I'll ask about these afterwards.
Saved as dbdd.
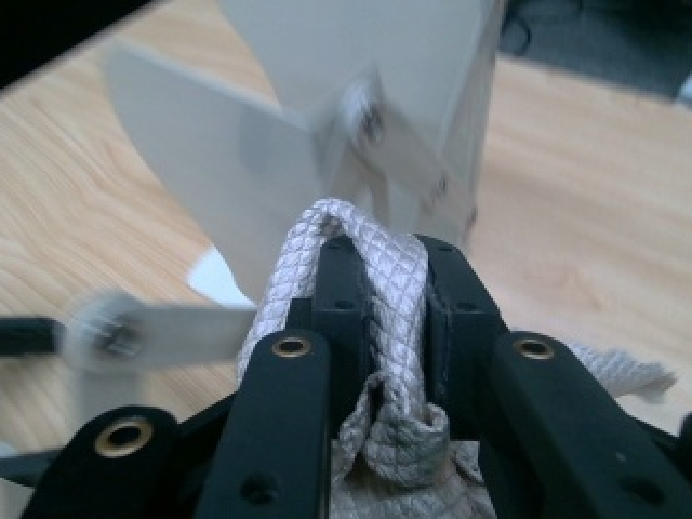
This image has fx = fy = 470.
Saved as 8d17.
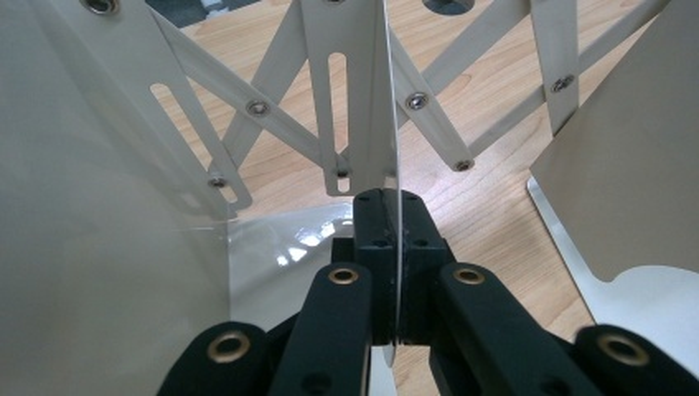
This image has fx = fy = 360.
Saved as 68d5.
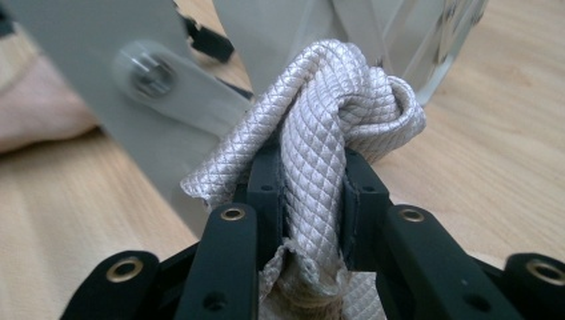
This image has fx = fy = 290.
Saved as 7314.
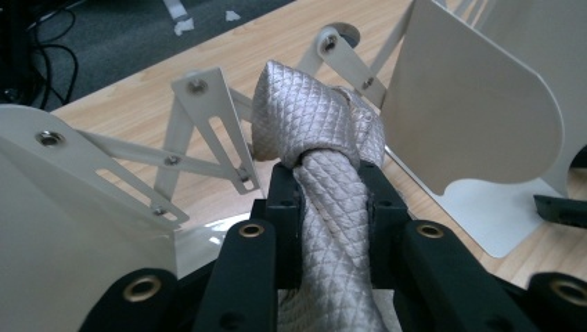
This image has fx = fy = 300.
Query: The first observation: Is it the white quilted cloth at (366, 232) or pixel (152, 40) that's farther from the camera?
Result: pixel (152, 40)
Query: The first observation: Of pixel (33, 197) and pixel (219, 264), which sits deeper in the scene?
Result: pixel (33, 197)
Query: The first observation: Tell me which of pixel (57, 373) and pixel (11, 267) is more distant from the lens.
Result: pixel (11, 267)
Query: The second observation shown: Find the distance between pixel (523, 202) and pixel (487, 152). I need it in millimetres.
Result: 43 mm
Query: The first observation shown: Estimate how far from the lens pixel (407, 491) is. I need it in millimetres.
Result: 84 mm
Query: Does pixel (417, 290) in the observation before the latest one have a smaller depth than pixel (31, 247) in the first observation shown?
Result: yes
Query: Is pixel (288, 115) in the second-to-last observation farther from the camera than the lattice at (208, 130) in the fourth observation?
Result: no
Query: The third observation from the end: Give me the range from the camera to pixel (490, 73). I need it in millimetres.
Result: 290 mm
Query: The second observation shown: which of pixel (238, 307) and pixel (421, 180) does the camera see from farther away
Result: pixel (421, 180)
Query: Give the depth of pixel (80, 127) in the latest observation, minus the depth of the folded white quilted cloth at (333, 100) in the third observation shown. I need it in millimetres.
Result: 230 mm
